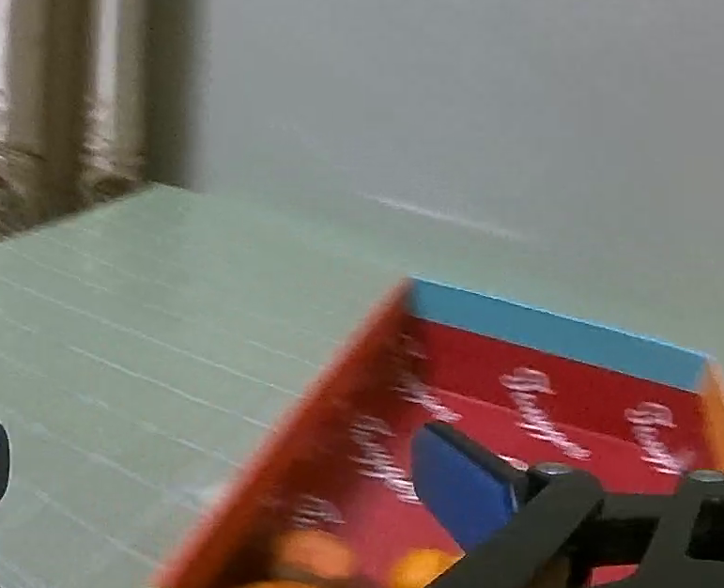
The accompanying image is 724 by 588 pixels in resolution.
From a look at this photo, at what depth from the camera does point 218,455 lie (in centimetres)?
27.9

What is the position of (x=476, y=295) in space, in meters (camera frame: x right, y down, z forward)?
(0.056, 0.001, 0.336)

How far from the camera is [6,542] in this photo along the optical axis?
0.673 ft

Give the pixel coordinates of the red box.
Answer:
(297, 439)

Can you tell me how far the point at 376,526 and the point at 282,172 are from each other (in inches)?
17.83

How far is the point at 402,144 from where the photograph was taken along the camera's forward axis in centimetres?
59.6

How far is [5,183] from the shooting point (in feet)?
1.908

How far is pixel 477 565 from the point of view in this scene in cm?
7.9

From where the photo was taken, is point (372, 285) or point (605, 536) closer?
point (605, 536)

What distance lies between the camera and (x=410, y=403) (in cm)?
33.9

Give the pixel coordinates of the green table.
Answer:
[24,345]

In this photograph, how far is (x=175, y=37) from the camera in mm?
652

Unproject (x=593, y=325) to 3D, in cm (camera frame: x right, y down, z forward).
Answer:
(11.1, 1.5, 32.2)

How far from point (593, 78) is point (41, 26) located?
1.591 feet

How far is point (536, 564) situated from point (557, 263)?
0.515 m

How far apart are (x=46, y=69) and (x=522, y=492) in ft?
2.040

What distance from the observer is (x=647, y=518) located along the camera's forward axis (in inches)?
3.60

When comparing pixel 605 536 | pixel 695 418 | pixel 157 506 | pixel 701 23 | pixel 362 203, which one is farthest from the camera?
pixel 362 203

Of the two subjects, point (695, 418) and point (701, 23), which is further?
point (701, 23)
